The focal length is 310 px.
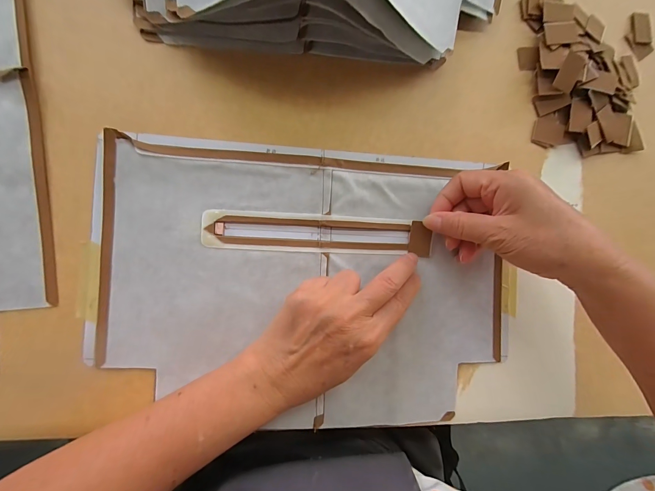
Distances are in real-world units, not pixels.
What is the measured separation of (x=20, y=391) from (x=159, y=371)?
106 mm

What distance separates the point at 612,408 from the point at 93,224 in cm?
51.0

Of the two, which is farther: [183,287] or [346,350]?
[183,287]

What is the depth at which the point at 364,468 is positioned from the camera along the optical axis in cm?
24.1

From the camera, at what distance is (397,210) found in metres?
0.285

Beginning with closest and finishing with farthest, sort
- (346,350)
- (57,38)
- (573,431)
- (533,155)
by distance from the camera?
1. (346,350)
2. (57,38)
3. (533,155)
4. (573,431)

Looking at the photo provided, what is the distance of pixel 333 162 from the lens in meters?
0.275

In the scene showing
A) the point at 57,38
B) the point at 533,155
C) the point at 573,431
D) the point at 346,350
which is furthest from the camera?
the point at 573,431

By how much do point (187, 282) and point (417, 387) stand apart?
0.750 feet

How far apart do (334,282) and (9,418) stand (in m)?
0.280

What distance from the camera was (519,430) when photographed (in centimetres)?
109.2

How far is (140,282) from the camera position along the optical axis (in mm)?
258

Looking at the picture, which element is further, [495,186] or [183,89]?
[183,89]

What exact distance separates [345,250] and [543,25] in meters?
0.286

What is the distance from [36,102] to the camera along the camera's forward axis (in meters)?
0.246

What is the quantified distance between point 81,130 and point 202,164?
0.096 meters

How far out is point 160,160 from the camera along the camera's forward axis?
0.848ft

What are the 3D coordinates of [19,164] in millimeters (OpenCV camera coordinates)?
(-242, -63, 244)

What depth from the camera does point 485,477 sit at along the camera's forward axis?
105.2 centimetres

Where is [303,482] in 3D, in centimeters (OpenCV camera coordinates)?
(-1.8, 17.9, 23.1)

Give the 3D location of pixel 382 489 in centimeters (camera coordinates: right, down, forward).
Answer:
(4.0, 17.9, 22.5)

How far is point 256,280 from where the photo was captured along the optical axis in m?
0.270

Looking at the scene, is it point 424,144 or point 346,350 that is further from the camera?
point 424,144
